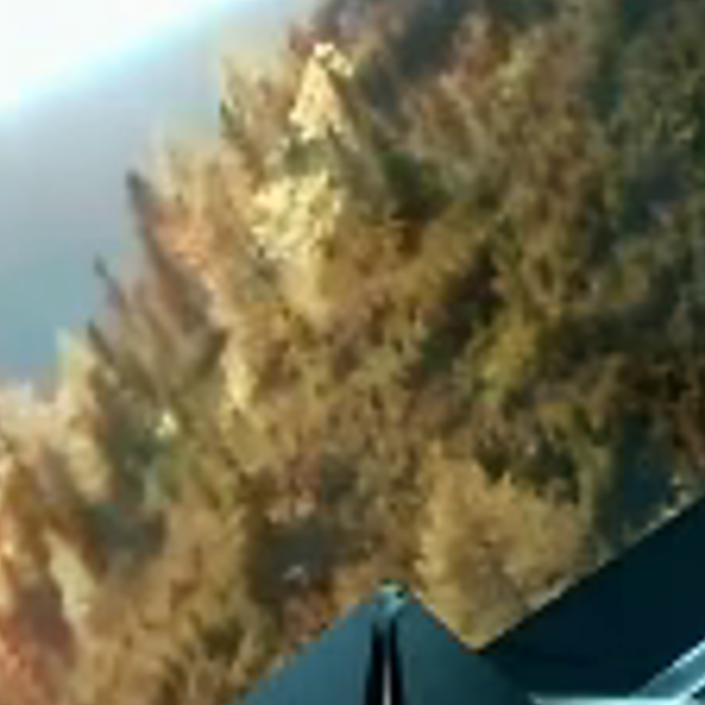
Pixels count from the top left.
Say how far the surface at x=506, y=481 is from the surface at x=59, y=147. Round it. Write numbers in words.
Sixteen centimetres
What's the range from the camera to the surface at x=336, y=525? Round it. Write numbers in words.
Forty-three centimetres
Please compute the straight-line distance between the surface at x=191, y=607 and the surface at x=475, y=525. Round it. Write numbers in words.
Nine centimetres
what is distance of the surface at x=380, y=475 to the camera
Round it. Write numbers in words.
Forty-four centimetres
